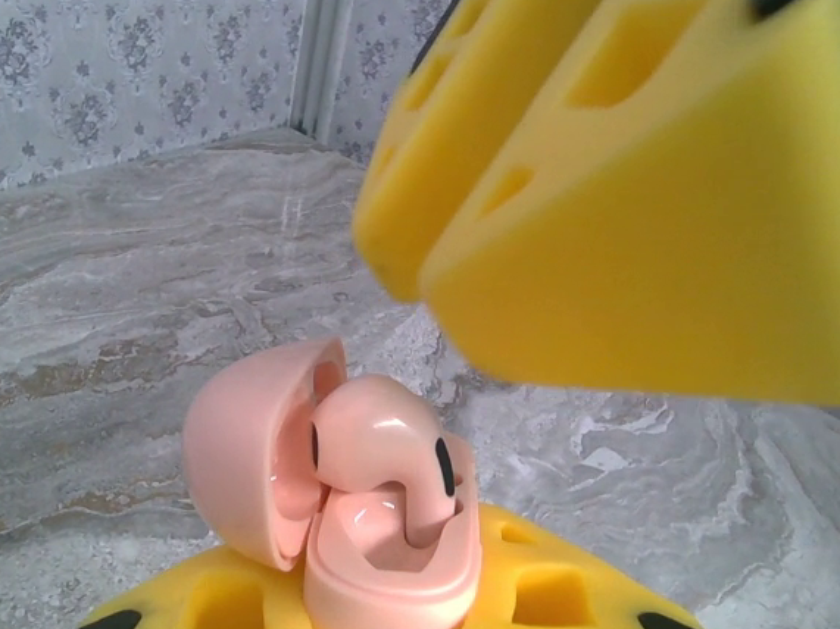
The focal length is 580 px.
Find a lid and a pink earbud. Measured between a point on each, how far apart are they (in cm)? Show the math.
Lid: pixel (256, 491), depth ≈ 5.9 cm
Pink earbud: pixel (377, 432), depth ≈ 7.0 cm
Gap in the image plane ≈ 1.3 cm
Depth gap = 7.0 - 5.9 = 1.1 cm
Distance = √(gap in the image plane² + depth gap²) = √(1.3² + 1.1²) = 1.7 cm
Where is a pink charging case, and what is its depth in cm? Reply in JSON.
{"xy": [387, 601], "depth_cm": 5.8}
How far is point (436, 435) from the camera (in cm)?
7.4
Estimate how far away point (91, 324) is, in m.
0.386
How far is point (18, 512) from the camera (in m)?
0.277
